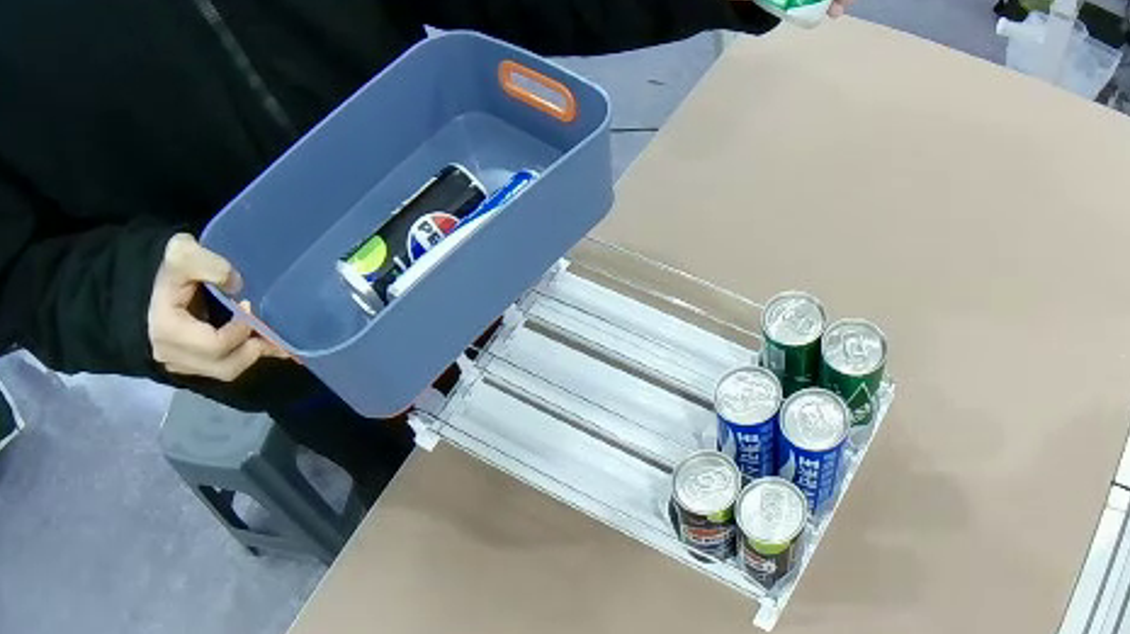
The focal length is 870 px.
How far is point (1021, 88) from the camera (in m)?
0.97
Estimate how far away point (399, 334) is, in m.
0.54
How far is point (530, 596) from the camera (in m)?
0.74
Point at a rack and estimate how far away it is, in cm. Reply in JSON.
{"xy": [584, 397], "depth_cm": 81.7}
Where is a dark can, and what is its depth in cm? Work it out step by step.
Location: (771, 506)
Opposite edges: (739, 534), (800, 534)
Size in the image = 800 − 739 = 61 px
Actual size ≈ 4.3 cm
Distance from the camera = focal length × actual size ÷ size in the image = 870 × 4.3 ÷ 61 = 61.3 cm
